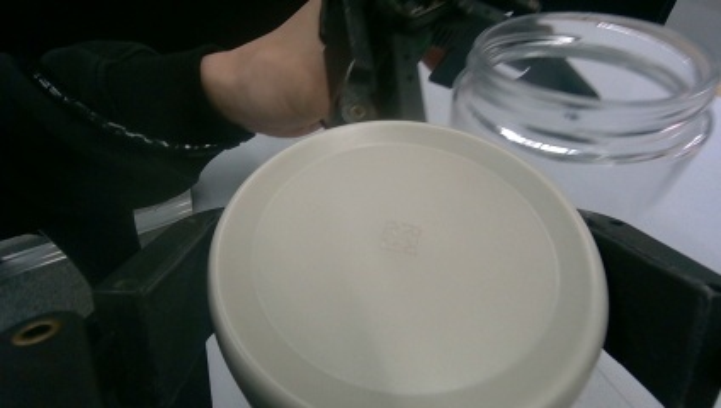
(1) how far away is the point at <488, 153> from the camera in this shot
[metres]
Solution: Around 0.089 m.
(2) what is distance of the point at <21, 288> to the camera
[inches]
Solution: I'd estimate 43.8 in.
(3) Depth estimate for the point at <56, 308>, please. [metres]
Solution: Around 1.060 m.
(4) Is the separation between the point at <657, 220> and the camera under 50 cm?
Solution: yes
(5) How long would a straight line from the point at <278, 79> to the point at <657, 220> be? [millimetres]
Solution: Close to 281 mm.
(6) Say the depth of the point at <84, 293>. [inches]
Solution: 43.1 in from the camera.
